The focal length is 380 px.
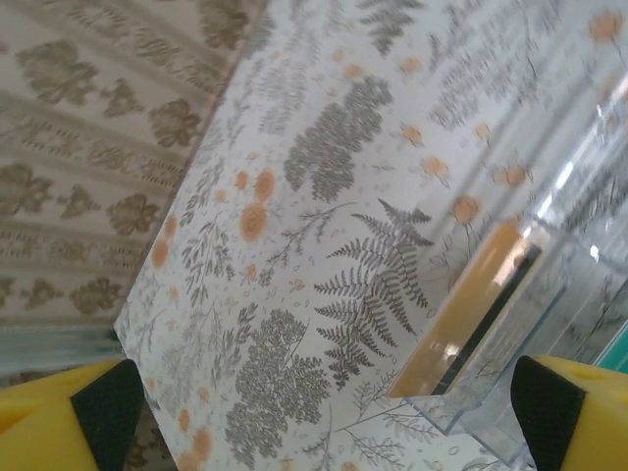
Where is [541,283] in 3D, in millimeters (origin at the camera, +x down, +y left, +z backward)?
(29, -139, -236)

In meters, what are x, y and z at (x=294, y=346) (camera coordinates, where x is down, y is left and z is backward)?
(0.101, 0.020, -0.347)

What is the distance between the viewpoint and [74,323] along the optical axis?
0.56m

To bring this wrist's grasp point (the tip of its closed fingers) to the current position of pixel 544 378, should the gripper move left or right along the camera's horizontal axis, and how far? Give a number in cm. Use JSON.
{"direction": "right", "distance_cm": 4.6}

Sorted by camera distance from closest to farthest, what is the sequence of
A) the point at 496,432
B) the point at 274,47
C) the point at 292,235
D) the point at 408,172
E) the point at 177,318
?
the point at 496,432
the point at 408,172
the point at 292,235
the point at 274,47
the point at 177,318

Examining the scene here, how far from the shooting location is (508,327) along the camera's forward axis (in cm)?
24.3

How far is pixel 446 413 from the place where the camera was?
257mm

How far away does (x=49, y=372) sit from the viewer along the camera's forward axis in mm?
514

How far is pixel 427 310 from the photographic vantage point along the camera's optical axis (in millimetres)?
278

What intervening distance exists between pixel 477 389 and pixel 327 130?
0.822 feet

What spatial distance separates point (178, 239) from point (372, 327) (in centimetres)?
30.0

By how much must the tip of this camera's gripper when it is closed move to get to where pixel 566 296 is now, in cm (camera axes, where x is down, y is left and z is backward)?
(0.2, -14.7, -13.3)

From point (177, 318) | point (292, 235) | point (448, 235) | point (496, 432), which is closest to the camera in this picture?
point (496, 432)

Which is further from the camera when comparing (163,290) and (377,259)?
(163,290)

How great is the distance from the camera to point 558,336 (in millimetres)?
226

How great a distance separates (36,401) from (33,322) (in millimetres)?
573

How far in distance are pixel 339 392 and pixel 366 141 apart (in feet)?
0.70

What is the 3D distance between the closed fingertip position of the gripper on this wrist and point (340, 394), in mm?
237

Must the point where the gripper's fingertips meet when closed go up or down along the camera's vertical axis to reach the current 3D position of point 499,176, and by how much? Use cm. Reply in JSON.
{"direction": "up", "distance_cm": 7.6}

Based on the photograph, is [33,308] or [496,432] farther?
[33,308]

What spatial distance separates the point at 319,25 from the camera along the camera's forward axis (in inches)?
15.55

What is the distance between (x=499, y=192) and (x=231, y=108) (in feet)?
1.10

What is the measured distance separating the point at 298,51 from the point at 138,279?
371mm

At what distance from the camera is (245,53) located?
46.6cm

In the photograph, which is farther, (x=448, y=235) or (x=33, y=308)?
(x=33, y=308)

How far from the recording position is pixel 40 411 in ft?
0.22

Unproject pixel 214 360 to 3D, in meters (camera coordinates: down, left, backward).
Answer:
(0.135, 0.111, -0.412)
